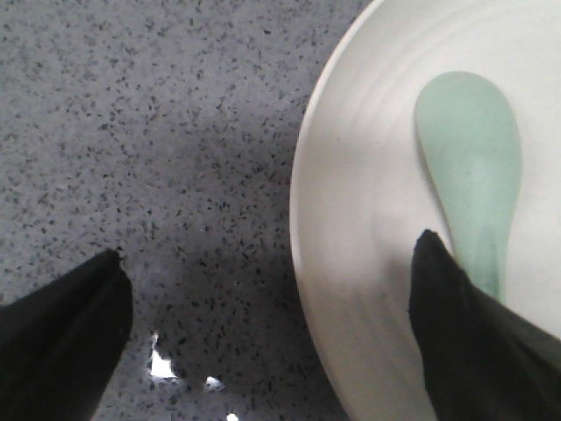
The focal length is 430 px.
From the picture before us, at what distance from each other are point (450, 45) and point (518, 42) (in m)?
0.029

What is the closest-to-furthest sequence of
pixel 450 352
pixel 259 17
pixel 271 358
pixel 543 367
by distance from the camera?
pixel 543 367, pixel 450 352, pixel 271 358, pixel 259 17

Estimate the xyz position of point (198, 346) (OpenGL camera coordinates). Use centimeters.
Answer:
(-3.1, -5.9, -16.2)

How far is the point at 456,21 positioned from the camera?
175 millimetres

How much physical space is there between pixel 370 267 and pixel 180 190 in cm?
8.1

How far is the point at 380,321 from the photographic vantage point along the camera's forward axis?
15.8cm

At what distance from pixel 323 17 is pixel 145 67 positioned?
0.263ft

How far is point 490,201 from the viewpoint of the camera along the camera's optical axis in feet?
0.543

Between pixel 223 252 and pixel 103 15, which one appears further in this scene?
pixel 103 15

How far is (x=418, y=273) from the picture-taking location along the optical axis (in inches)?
4.18

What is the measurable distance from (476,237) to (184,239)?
0.113 metres

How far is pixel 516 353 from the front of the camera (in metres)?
0.070

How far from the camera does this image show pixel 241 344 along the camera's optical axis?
6.37 inches

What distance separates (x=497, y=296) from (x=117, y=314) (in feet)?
0.436

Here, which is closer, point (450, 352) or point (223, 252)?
point (450, 352)

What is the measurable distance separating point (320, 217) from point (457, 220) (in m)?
0.055

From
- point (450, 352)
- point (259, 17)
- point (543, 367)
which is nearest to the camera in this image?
point (543, 367)

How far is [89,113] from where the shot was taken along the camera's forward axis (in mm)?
183

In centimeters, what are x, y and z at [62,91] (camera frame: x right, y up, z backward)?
(-9.4, 4.3, -18.6)

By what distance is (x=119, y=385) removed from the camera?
0.527ft

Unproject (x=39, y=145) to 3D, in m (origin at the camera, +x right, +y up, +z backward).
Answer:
(-0.101, 0.019, -0.181)

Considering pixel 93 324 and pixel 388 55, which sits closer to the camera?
pixel 93 324

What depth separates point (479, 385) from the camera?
0.258 feet
